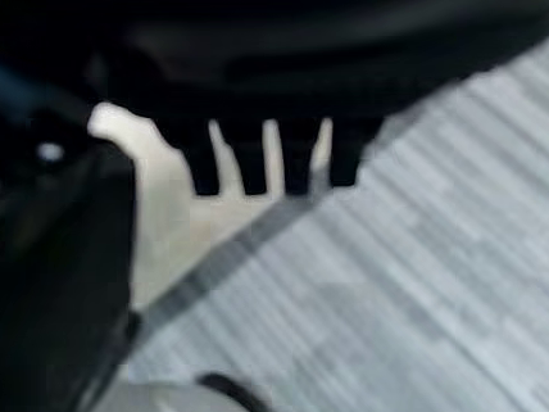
> How much distance separates the camera from the surface at (380, 90) (meters)? Digits only.
0.068
> Next, the distance between the surface at (195, 182) and the surface at (430, 238). [meters] Digits only.
0.598
> Relative to the camera, is the surface at (28, 271) nearer than the surface at (296, 148)?
yes
> Relative to the camera, is the surface at (84, 190) nearer than the surface at (430, 238)?
yes
> Which is more close to camera, the surface at (497, 104) or the surface at (195, 182)?
surface at (195, 182)
> Quick check: how far is the surface at (497, 104) from the surface at (28, 271) (meters)? Digits only.
0.852
